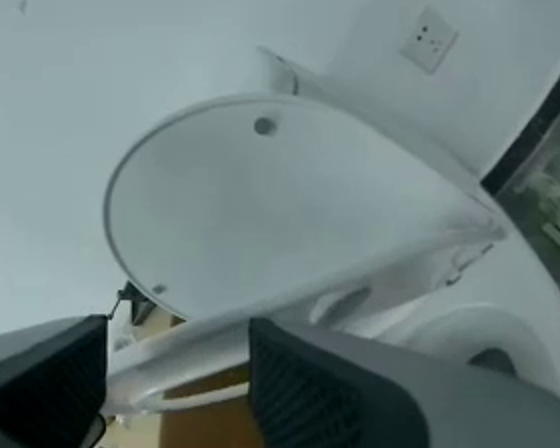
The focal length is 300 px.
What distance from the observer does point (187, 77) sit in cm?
40.3

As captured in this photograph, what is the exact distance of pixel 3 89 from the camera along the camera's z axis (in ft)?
1.071

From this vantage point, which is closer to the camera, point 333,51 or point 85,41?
point 85,41

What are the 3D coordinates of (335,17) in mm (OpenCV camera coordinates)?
(98, -290, 392)

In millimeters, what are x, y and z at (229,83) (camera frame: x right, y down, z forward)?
(-69, -213, 425)

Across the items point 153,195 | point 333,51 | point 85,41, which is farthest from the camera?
point 333,51

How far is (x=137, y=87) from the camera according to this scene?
393 millimetres

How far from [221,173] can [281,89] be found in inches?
3.60

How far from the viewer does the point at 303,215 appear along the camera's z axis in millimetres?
313

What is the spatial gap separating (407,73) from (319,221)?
1.105 feet

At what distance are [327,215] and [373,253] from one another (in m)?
0.086

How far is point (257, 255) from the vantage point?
34.8 centimetres

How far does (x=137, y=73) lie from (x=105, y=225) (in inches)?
9.60

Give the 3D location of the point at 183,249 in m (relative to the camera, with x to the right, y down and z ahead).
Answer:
(-0.107, 0.031, 0.334)

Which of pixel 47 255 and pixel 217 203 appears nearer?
pixel 217 203

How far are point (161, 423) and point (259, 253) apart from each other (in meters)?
0.319

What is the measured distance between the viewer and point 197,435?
17.00 inches

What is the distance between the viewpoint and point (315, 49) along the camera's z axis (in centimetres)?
42.0

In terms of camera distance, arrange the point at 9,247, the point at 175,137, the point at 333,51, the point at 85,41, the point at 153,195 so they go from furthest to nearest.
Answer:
1. the point at 9,247
2. the point at 333,51
3. the point at 85,41
4. the point at 153,195
5. the point at 175,137

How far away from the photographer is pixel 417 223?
0.338 m

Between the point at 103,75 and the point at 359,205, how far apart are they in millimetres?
399

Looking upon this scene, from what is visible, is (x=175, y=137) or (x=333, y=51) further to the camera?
(x=333, y=51)

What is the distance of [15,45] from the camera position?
0.288m
